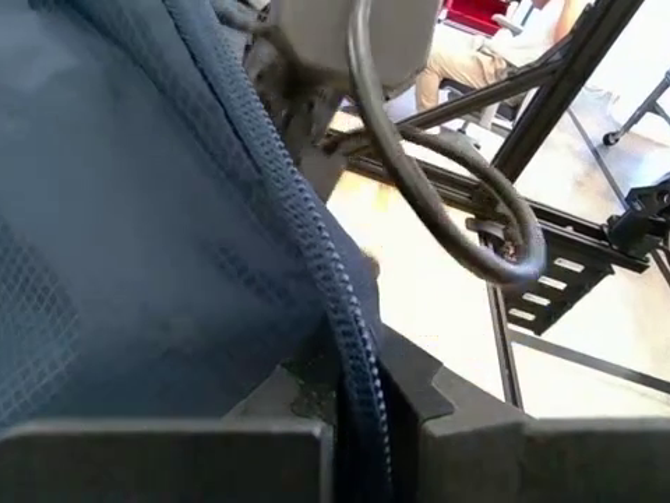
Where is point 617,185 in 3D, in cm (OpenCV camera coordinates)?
(192.6, -45.3, 319.8)

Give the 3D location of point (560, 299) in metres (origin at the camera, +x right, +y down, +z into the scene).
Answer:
(0.372, 0.080, 0.770)

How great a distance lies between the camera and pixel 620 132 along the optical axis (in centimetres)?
383.1

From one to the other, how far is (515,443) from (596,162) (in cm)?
390.5

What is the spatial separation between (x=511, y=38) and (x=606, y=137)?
1.89 metres

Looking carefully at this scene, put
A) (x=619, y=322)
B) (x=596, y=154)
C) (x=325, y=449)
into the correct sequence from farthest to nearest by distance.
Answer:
(x=596, y=154), (x=619, y=322), (x=325, y=449)

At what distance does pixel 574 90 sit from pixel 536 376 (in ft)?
4.89

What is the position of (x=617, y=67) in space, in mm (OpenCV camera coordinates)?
(2232, -1456, 3709)

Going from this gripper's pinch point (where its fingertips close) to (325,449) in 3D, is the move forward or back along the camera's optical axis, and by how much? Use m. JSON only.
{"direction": "back", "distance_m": 0.074}

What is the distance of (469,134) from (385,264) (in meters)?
2.19

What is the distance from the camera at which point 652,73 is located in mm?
3697

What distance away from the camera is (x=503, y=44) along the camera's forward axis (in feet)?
7.63

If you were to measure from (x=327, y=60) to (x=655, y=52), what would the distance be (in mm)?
4465

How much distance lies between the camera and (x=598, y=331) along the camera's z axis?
2129mm

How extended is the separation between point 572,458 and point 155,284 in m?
0.09

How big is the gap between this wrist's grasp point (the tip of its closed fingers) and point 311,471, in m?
0.08

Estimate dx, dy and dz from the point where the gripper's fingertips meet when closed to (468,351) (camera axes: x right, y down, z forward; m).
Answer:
(0.140, 0.088, 0.389)

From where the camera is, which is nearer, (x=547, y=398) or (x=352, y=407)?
(x=352, y=407)

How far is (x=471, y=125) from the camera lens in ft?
8.42

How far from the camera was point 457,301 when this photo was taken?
552mm

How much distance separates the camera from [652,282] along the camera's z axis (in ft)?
8.56

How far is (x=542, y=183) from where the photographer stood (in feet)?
9.35

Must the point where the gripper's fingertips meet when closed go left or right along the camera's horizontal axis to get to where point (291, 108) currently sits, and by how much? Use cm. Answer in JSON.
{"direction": "left", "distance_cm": 2.5}

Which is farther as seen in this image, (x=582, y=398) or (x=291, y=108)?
(x=582, y=398)

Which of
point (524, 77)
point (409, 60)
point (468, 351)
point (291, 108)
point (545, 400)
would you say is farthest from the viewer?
point (545, 400)

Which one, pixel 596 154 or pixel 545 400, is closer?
pixel 545 400

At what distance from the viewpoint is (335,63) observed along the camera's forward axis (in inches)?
6.50
